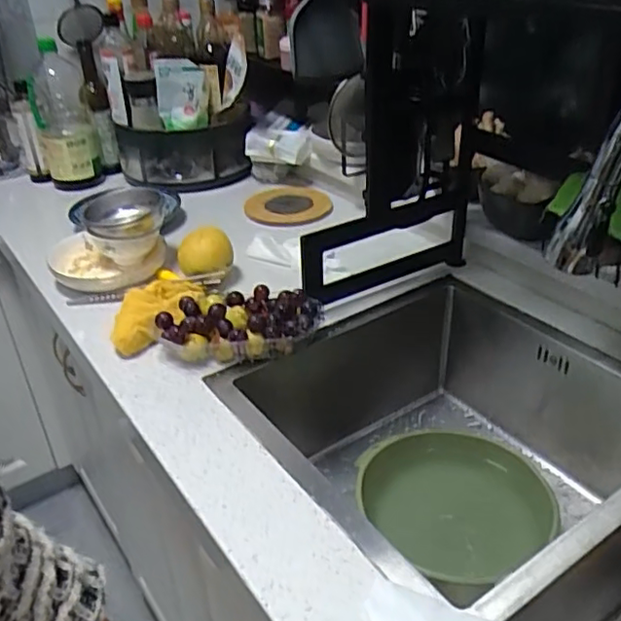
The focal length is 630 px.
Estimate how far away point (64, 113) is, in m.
1.207
